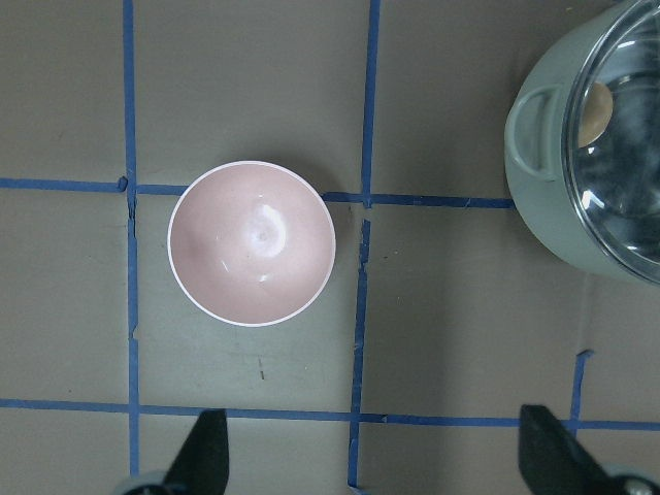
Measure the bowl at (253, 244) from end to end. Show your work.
Physical size ~ 15.1 cm
Edges: (214, 169), (288, 318)
Size in the image = sqrt((288 - 214)**2 + (318 - 169)**2) = 166 px
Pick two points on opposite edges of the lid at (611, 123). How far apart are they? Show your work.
Physical size ~ 16.3 cm
Edges: (611, 28), (611, 255)
Size in the image = 255 - 28 = 227 px
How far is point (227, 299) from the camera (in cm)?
46.1
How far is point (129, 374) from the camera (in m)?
0.511
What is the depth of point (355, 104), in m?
0.474
